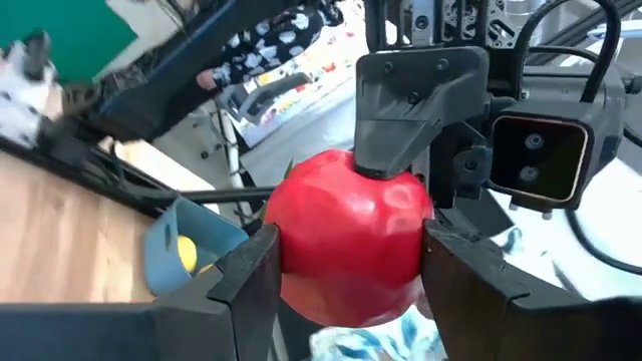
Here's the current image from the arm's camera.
[request] please estimate depth for pixel (345, 124)
Report lengths in millimeters. Roughly is fine.
[reply] 2787 mm from the camera.
[request] the depth at pixel (168, 80), in millimeters? Roughly is fine.
[reply] 389 mm or so.
[request] What's the camera depth reading for pixel (362, 239), in millimeters? Roughly is fine.
[reply] Approximately 99 mm.
[request] Where along the depth axis is pixel (59, 174), counting from the camera, in millimeters? Roughly is fine.
[reply] Depth: 436 mm.
[request] Compute the norm of the vector from pixel (345, 124) to pixel (59, 174). Report lengths in millimeters. Roughly is fine.
[reply] ~2463 mm
[request] dist pixel (483, 119) to pixel (362, 239), in millimeters? Roughly is fine.
[reply] ~109 mm
